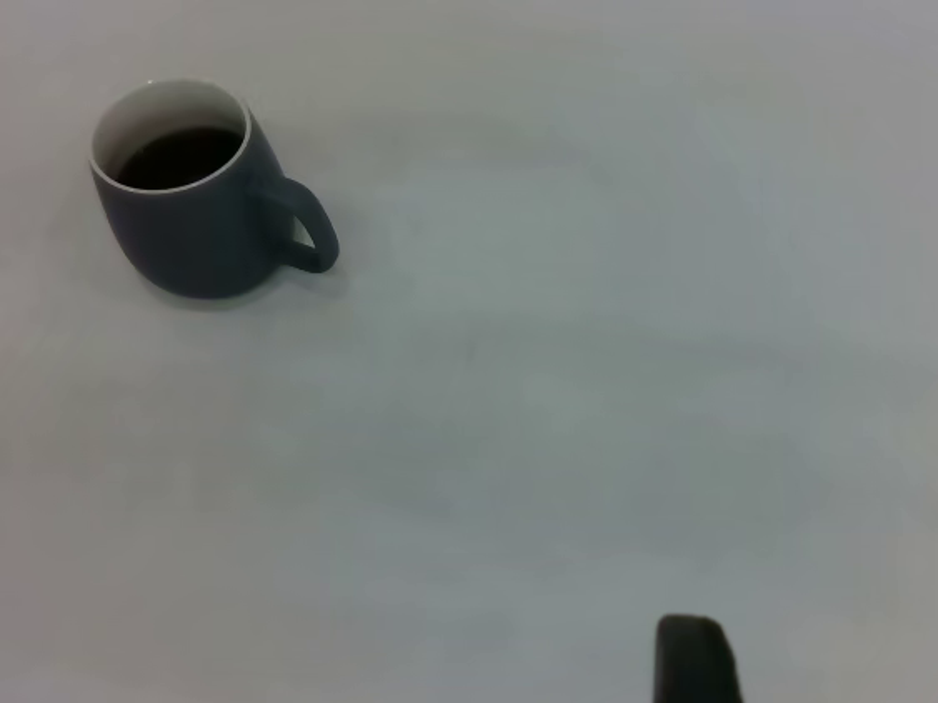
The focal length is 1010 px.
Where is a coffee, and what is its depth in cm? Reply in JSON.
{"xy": [179, 159], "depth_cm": 54.5}
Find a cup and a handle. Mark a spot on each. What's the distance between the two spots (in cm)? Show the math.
Cup: pixel (205, 237), depth ≈ 52.2 cm
Handle: pixel (284, 192), depth ≈ 52.5 cm
Difference across the image ≈ 4.6 cm
Depth difference = 52.5 − 52.2 = 0.3 cm
Distance = √(difference across the image² + depth difference²) = √(4.6² + 0.3²) = 4.6 cm
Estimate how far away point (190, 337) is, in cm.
55.4
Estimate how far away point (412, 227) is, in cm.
59.3
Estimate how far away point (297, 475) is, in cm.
51.2
